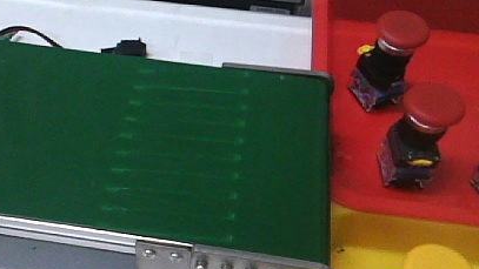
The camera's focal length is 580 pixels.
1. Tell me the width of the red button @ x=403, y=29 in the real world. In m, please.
0.035
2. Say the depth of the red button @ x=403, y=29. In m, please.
0.420
